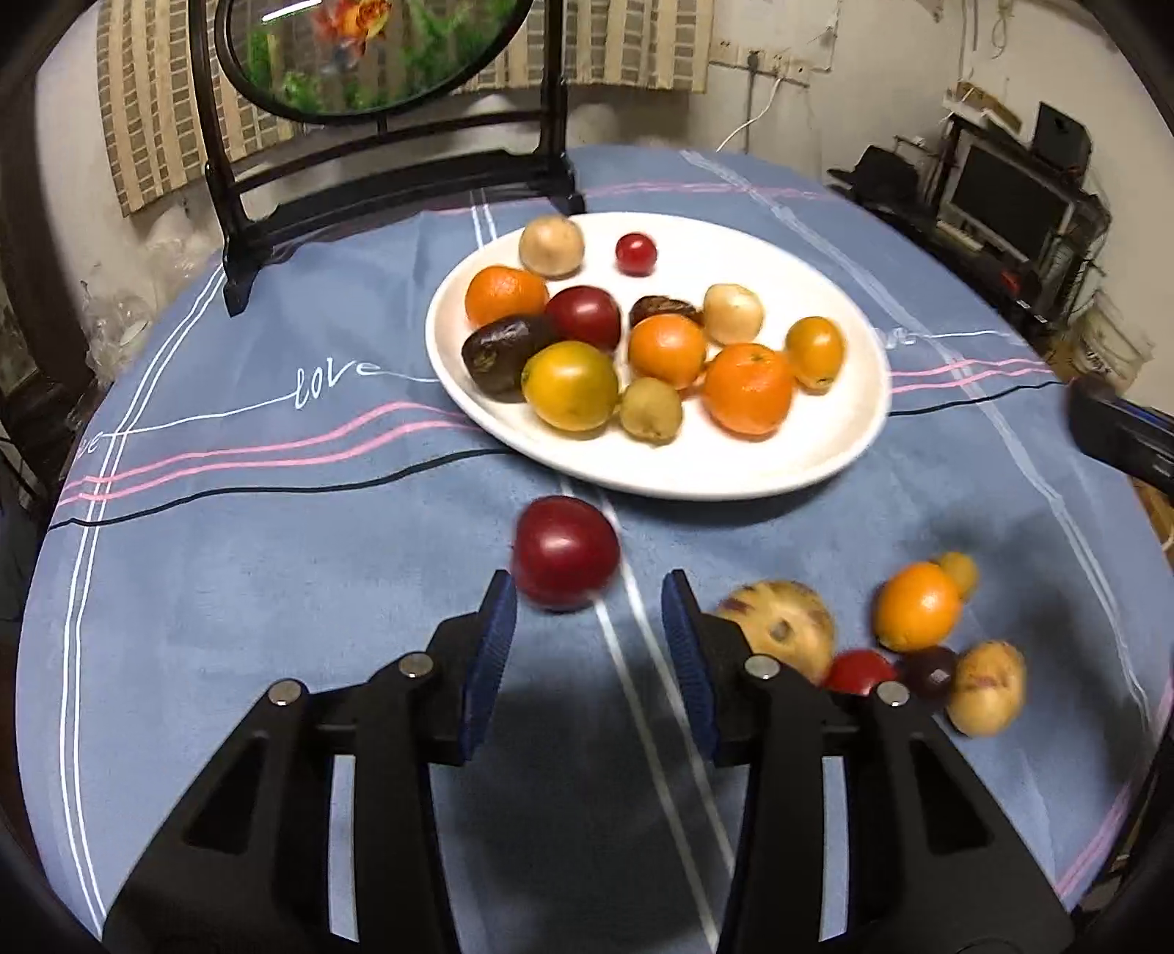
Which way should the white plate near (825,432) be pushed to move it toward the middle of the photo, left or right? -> Left
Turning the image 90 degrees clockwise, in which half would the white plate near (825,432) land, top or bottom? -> Bottom
